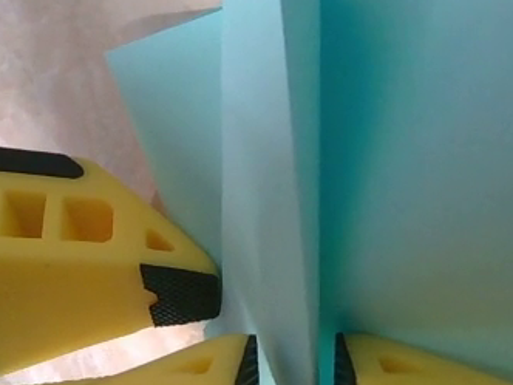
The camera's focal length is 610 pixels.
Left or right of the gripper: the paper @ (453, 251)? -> Right.
